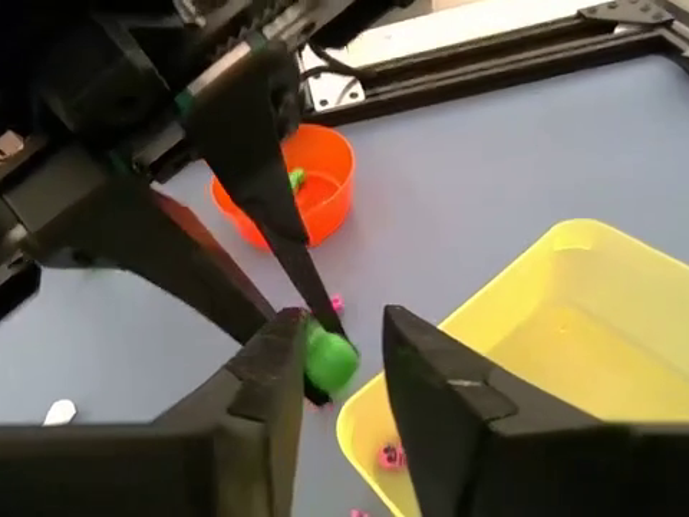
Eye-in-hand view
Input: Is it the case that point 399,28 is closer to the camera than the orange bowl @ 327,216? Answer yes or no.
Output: No.
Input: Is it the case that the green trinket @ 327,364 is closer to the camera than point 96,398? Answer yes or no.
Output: Yes.
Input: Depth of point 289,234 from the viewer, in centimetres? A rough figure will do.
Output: Approximately 12 centimetres.
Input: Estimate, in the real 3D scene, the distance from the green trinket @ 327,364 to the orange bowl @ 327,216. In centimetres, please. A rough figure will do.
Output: It's about 24 centimetres.
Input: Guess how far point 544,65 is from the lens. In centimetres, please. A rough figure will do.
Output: 46 centimetres, roughly.
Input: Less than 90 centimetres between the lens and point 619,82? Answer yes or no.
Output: Yes.
